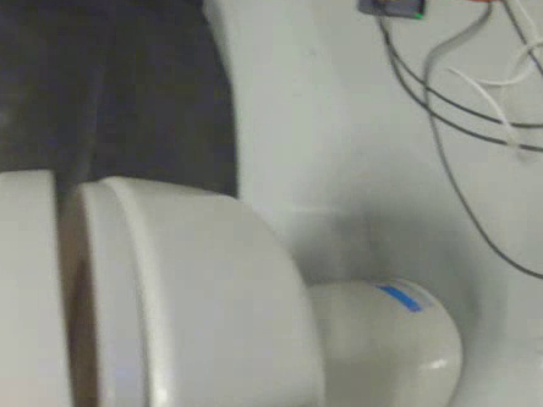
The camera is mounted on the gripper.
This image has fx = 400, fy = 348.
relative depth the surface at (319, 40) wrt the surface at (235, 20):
-27.8 cm.
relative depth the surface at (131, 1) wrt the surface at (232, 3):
-19.7 cm.
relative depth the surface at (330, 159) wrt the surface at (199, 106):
-18.5 cm.
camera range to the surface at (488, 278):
38.2 cm.
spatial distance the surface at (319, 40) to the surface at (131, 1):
43.0 cm.
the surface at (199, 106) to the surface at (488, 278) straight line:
65.0 cm.
